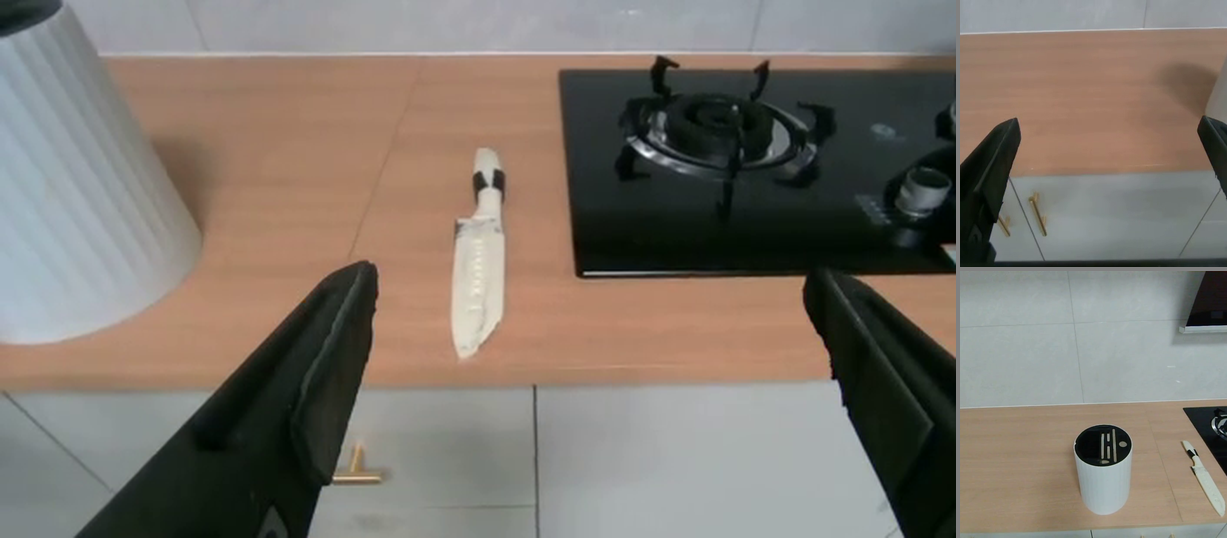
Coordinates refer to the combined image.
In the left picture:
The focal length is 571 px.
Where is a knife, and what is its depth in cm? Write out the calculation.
Location: (475, 261)
Edges: (454, 254), (504, 254)
Span in pixels = 504 - 454 = 50 px
Actual span ≈ 4.3 cm
Depth = focal length × actual span / span in pixels = 571 × 4.3 / 50 = 49.1 cm
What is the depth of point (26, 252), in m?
0.374
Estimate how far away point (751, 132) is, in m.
0.631
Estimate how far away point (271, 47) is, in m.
0.850
